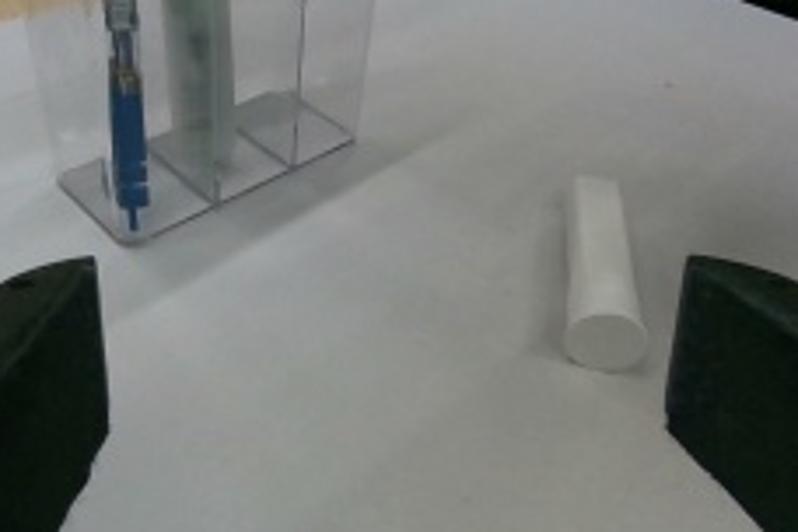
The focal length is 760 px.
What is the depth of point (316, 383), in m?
0.247
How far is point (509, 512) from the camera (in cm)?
21.8
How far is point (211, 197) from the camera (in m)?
0.302
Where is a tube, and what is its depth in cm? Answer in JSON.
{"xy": [603, 274], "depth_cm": 26.4}
